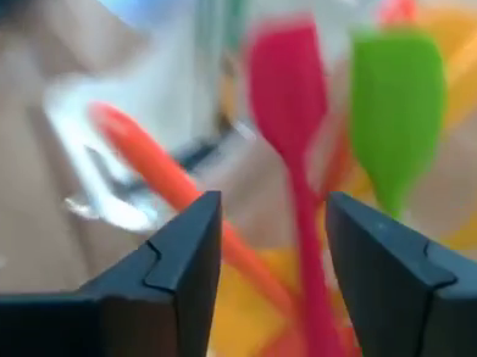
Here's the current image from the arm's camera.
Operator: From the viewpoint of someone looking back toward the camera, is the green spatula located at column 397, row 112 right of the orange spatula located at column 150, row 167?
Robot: no
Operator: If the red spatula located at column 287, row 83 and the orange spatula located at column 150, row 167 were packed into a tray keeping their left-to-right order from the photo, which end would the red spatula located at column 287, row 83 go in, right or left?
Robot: right
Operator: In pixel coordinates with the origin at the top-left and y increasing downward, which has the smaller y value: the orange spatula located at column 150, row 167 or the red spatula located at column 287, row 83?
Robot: the red spatula
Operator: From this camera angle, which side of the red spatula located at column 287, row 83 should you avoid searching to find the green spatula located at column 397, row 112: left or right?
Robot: left
